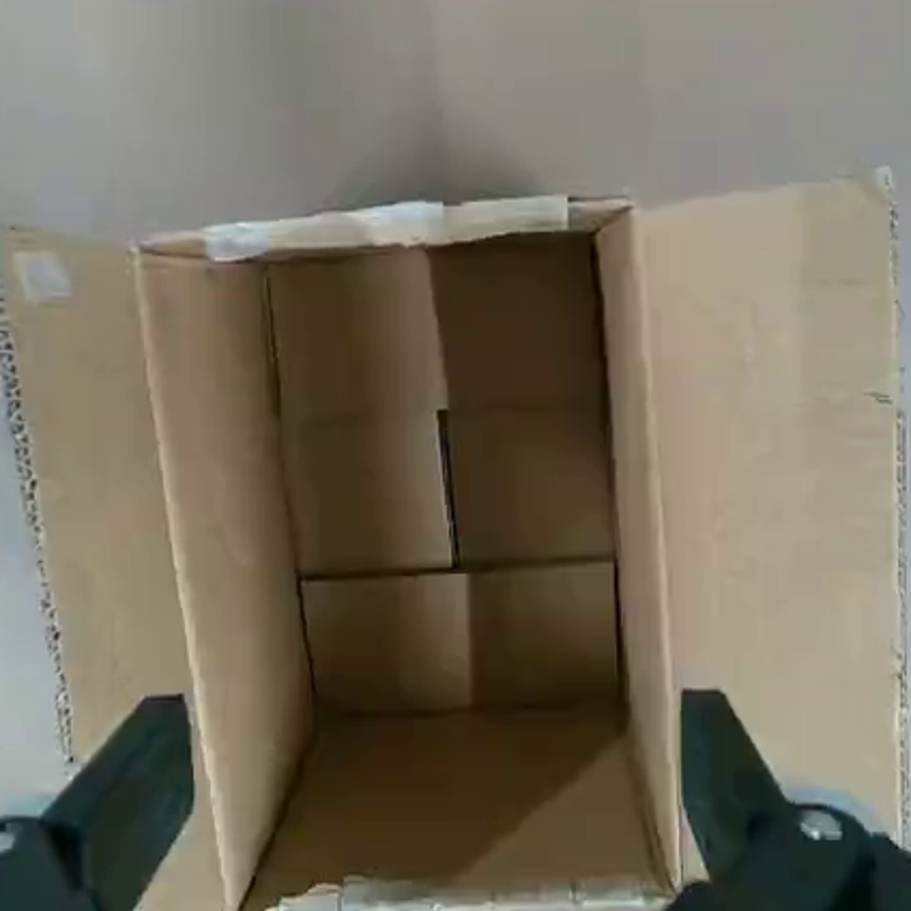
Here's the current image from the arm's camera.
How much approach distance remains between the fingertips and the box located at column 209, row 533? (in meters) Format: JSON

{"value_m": 0.273}

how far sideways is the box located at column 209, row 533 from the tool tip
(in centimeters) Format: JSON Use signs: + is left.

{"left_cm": 13.8}

